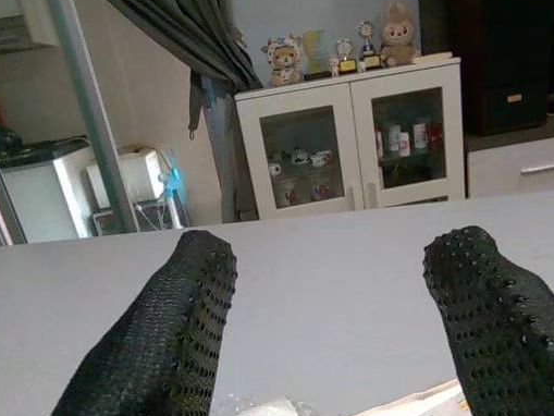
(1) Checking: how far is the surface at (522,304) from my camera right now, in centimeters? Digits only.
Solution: 6.8
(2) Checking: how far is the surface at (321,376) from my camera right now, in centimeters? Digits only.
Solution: 32.2
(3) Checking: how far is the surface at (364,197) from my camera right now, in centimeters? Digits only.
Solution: 130.9
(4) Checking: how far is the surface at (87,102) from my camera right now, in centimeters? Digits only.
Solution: 154.3
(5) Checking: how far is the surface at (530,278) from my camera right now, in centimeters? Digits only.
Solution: 7.3
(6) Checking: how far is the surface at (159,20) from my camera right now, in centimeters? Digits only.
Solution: 139.7
